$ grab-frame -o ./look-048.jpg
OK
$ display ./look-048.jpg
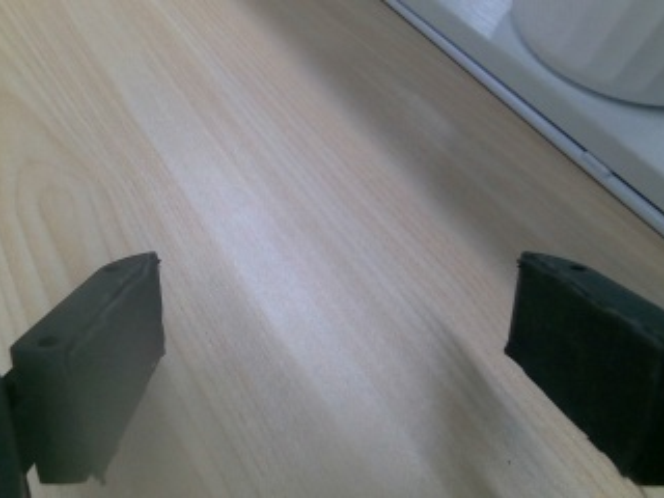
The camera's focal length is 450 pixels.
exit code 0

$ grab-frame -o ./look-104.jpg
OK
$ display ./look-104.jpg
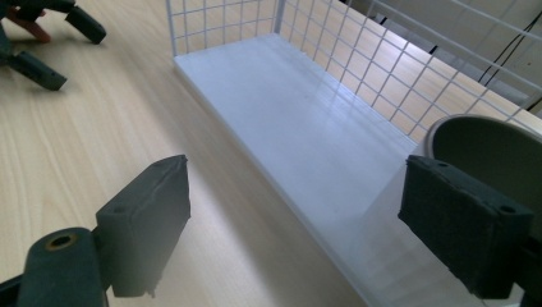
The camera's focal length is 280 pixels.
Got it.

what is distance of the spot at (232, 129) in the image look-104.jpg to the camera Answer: 26.4 cm
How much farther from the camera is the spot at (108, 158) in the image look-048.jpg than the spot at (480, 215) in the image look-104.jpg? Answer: 7.3 cm
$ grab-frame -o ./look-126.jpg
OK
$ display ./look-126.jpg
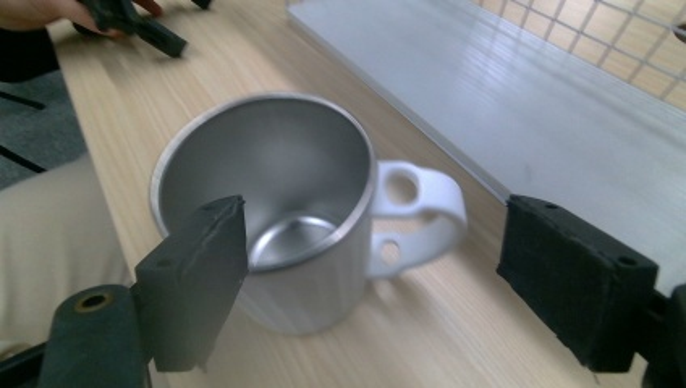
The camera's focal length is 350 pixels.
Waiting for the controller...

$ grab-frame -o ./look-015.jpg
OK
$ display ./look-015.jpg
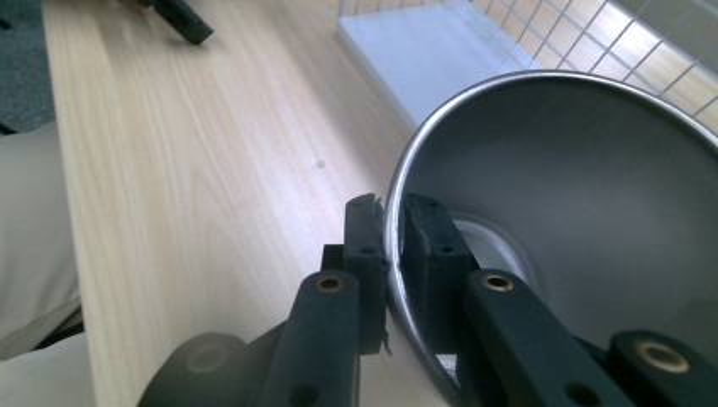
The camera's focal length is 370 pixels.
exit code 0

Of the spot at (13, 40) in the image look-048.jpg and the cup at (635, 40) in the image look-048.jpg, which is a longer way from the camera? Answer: the spot at (13, 40) in the image look-048.jpg
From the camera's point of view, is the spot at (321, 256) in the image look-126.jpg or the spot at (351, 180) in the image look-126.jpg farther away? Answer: the spot at (351, 180) in the image look-126.jpg
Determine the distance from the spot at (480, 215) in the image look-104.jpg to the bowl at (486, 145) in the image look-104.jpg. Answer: 12.0 cm
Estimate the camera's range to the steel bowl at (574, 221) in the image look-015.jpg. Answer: 16.0 cm
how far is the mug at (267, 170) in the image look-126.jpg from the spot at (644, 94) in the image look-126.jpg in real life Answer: 29.2 cm
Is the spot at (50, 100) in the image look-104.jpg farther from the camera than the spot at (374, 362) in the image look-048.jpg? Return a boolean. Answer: true
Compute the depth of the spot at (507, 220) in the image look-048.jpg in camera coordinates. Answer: 14.3 cm
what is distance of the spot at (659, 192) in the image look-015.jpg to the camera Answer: 12.6 cm
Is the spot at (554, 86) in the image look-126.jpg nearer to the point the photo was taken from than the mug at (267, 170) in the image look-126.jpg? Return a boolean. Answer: false
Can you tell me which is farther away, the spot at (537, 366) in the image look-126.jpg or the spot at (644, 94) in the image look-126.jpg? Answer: the spot at (644, 94) in the image look-126.jpg
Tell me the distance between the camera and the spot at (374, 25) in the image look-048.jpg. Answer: 18.8 cm
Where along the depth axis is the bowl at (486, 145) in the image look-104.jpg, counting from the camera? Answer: 15.9 cm
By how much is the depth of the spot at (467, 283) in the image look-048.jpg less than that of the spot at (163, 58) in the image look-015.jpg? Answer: 16.4 cm
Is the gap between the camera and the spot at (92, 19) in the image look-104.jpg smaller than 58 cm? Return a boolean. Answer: true
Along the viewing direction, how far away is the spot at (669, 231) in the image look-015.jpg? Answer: 12.3 cm
